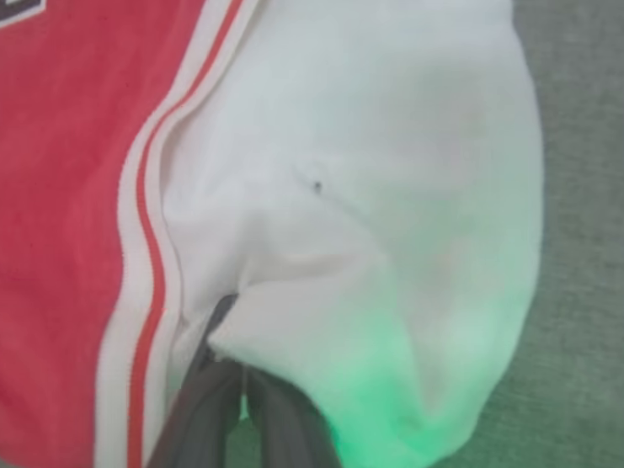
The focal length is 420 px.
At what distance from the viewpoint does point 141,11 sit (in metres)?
0.12

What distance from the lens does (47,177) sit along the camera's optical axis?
115 millimetres

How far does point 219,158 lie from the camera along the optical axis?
4.25 inches

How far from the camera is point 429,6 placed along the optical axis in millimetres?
110

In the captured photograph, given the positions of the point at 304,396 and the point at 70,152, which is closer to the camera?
the point at 304,396

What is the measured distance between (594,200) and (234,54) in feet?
0.32

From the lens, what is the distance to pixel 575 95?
0.380ft

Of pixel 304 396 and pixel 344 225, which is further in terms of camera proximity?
pixel 344 225

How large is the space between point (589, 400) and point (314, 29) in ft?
0.37

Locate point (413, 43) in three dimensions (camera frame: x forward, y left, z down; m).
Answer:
(0.108, -0.025, -0.048)

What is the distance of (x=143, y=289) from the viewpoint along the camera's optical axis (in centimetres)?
10.4

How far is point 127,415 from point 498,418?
0.296ft

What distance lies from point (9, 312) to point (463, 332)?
124 mm

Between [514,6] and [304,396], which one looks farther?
[514,6]

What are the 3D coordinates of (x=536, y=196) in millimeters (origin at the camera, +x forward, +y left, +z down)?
(107, -52, -9)

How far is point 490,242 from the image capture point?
0.10 m

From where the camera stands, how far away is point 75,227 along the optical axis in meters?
0.11

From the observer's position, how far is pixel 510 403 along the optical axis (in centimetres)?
10.6

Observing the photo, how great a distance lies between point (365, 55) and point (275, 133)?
0.098 ft

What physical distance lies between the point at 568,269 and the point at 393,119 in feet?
0.18

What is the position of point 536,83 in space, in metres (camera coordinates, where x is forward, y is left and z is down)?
(0.117, -0.057, -0.039)
